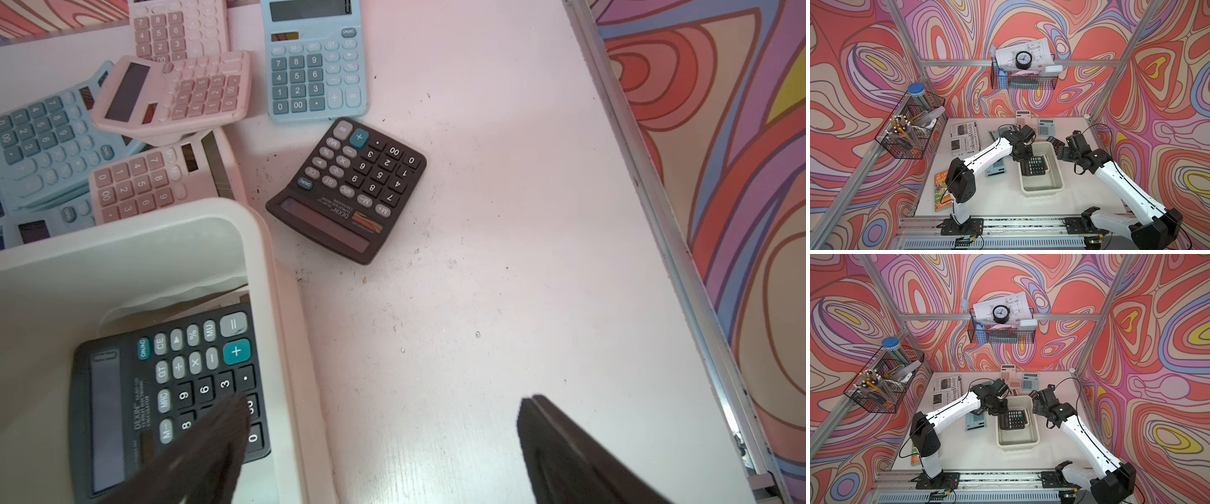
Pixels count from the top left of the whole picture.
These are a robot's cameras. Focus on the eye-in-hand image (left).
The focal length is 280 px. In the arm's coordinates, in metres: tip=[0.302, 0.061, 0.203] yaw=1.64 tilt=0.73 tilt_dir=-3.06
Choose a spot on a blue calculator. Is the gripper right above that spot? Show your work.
Blue calculator: at (314, 60)
Where the gripper would land: (392, 360)
Error right in the picture ≈ -0.096 m
Error up in the picture ≈ 0.317 m
Picture right, in the arm's axes = (cos(yaw), sin(yaw)) = (cos(1.64), sin(1.64)) = (-0.069, 0.998)
Picture up, in the arm's axes = (-sin(yaw), cos(yaw)) = (-0.998, -0.069)
Move = error right × picture right + error up × picture up = -0.096 × (-0.069, 0.998) + 0.317 × (-0.998, -0.069) = (-0.310, -0.118) m
New position = tip + move = (0.302, 0.061) + (-0.310, -0.118) = (-0.008, -0.057) m
Length of the move = √((-0.310)² + (-0.118)²) = 0.332 m
Lined up (within 0.02 m)? 0.332 ≥ 0.02, so no
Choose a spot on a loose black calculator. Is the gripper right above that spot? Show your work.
Loose black calculator: at (349, 191)
Where the gripper would land: (392, 360)
Error right in the picture ≈ -0.047 m
Error up in the picture ≈ 0.159 m
Picture right, in the arm's axes = (cos(yaw), sin(yaw)) = (cos(1.64), sin(1.64)) = (-0.069, 0.998)
Picture up, in the arm's axes = (-sin(yaw), cos(yaw)) = (-0.998, -0.069)
Move = error right × picture right + error up × picture up = -0.047 × (-0.069, 0.998) + 0.159 × (-0.998, -0.069) = (-0.155, -0.058) m
New position = tip + move = (0.302, 0.061) + (-0.155, -0.058) = (0.147, 0.003) m
Length of the move = √((-0.155)² + (-0.058)²) = 0.165 m
Lined up (within 0.02 m)? 0.165 ≥ 0.02, so no
